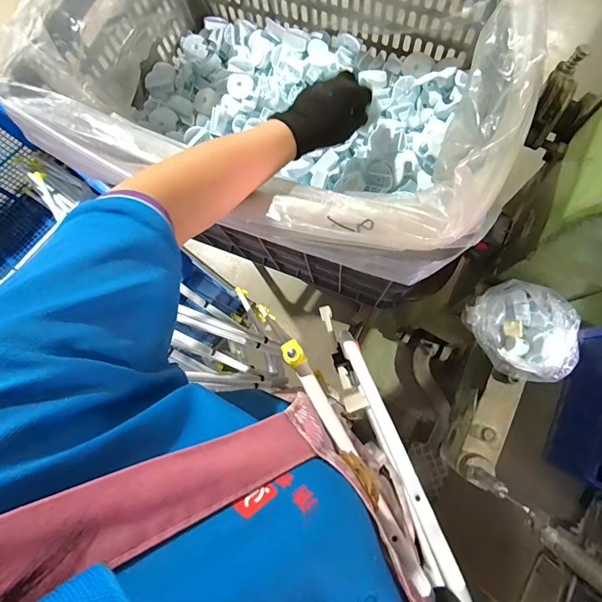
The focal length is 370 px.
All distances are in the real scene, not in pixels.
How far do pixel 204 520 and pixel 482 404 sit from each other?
42.5 centimetres

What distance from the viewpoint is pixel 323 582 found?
20.1cm

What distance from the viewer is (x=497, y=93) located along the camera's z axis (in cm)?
40.1

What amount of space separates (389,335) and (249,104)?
3.086 ft

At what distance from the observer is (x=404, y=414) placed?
1.333 m

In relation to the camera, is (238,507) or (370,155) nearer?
(238,507)

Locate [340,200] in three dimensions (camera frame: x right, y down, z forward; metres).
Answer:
(0.044, -0.109, 0.382)

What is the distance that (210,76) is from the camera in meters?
0.671

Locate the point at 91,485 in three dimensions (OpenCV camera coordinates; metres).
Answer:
(-0.086, 0.076, 0.168)

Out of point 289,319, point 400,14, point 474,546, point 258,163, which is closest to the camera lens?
point 258,163

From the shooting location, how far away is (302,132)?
0.392 m

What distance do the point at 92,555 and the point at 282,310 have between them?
1.332 metres

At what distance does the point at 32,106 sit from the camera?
45.7 centimetres

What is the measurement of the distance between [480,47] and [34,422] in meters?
0.564

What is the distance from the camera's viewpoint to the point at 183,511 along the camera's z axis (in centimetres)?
18.7

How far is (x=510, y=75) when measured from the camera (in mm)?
400

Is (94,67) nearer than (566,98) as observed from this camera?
No

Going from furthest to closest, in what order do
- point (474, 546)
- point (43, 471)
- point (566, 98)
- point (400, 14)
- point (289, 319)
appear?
point (289, 319) → point (474, 546) → point (400, 14) → point (566, 98) → point (43, 471)

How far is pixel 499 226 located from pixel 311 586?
50.9cm

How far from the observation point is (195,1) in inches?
27.26

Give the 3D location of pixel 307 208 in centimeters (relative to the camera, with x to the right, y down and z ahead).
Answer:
(0.9, -9.9, 37.9)

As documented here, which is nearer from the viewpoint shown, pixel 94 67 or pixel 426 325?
pixel 94 67

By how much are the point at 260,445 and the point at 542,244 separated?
375 mm
